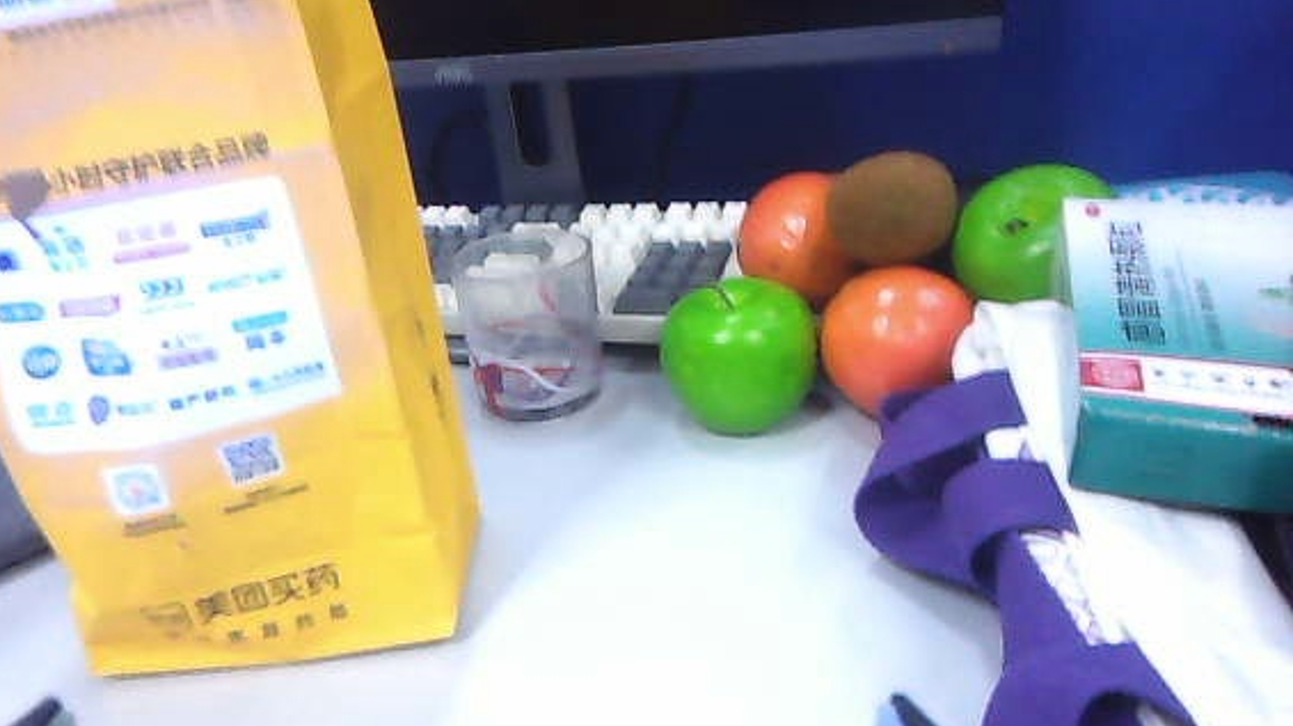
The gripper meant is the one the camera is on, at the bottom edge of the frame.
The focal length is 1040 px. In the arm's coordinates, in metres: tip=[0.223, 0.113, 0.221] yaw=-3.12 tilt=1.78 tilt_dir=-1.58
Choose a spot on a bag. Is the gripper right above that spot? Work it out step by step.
Bag: at (175, 269)
Going straight down, the gripper lands: below the image
Error right in the image ≈ -0.131 m
Error up in the image ≈ 0.250 m
Image right, in the arm's axes = (cos(yaw), sin(yaw)) = (cos(-3.12), sin(-3.12)) = (-1.000, -0.022)
Image up, in the arm's axes = (-sin(yaw), cos(yaw)) = (0.022, -1.000)
Move = error right × image right + error up × image up = -0.131 × (-1.000, -0.022) + 0.250 × (0.022, -1.000) = (0.137, -0.247) m
Target = tip + move = (0.223, 0.113) + (0.137, -0.247) = (0.360, -0.134) m
Length of the move = √(0.137² + (-0.247)²) = 0.282 m
Lined up (within 0.02 m)? 0.282 ≥ 0.02, so no
